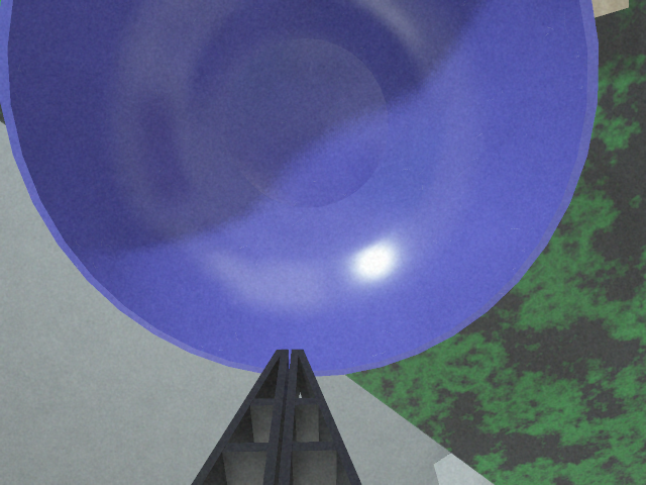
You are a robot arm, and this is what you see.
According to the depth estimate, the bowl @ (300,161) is 17.7 centimetres from the camera.
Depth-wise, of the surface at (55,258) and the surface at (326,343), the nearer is the surface at (326,343).
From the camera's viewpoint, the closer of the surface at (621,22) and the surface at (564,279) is the surface at (621,22).
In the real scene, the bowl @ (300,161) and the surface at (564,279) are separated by 15.4 centimetres, point to point.
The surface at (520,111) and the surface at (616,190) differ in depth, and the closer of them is the surface at (520,111).
